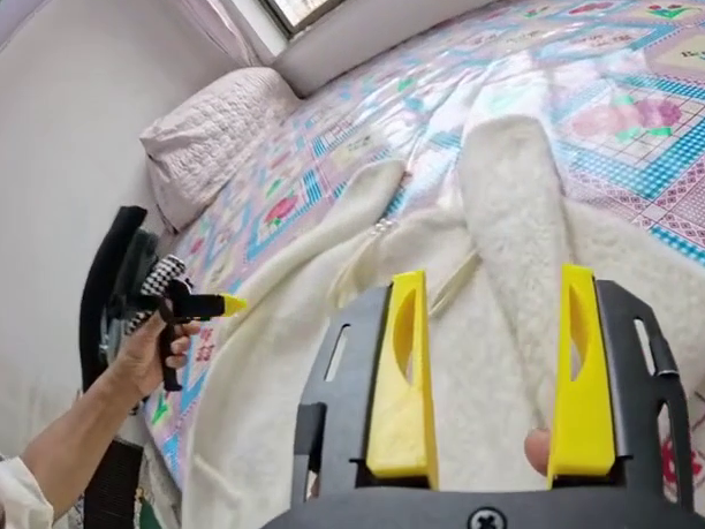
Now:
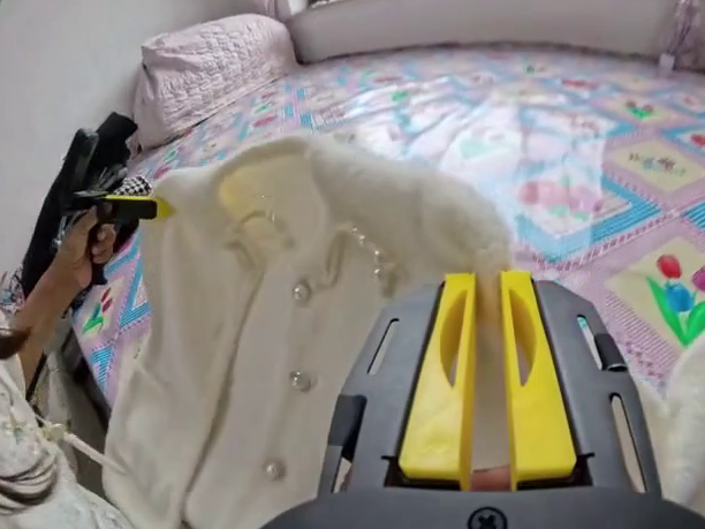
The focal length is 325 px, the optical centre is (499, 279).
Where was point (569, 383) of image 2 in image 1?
moved
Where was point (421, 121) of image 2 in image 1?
[433, 98]
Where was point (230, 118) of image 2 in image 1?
[249, 170]
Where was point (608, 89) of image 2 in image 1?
[623, 3]
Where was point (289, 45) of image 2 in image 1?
[284, 85]
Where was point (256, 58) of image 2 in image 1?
[256, 108]
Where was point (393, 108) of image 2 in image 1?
[401, 97]
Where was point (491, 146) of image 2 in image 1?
[519, 92]
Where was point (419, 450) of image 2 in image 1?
moved
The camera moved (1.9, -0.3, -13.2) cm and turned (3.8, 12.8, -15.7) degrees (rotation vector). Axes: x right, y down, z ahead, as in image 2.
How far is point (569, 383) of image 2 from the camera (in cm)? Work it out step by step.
Same point in image 1: it moved, so can't triangulate
Depth by eye: about 7.6 cm
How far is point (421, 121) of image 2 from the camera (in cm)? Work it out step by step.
Same point in image 1: (433, 98)
Lens distortion: too large to triangulate
Depth by eye: about 83.7 cm
